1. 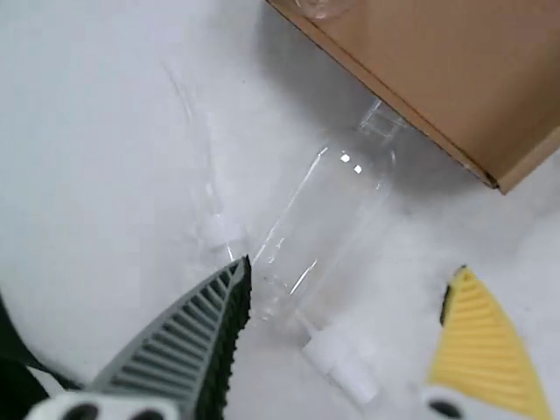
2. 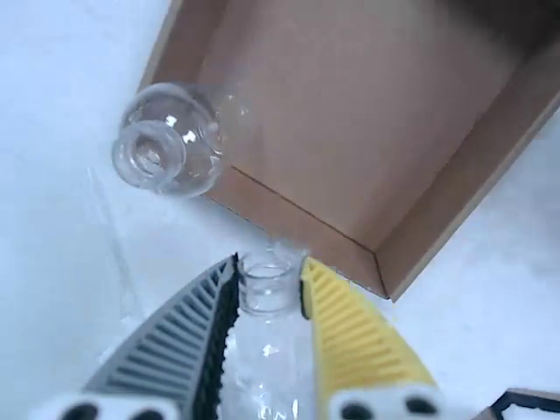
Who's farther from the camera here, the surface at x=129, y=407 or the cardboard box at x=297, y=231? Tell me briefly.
the cardboard box at x=297, y=231
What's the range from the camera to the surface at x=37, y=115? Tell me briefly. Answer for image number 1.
It's 298 millimeters away.
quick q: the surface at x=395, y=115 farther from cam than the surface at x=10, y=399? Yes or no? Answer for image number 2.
no
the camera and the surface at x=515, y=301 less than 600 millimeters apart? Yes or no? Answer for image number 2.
yes
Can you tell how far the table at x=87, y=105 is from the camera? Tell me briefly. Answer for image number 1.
Around 273 millimeters.
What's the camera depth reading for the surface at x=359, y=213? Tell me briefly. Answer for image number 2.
Roughly 227 millimeters.
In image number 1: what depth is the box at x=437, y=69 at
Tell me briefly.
Around 173 millimeters.
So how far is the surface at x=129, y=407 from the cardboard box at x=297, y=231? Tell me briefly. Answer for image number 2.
About 141 millimeters.
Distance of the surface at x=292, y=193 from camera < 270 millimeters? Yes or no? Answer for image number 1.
yes
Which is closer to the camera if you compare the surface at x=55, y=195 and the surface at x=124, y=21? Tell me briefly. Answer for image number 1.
It's the surface at x=124, y=21.
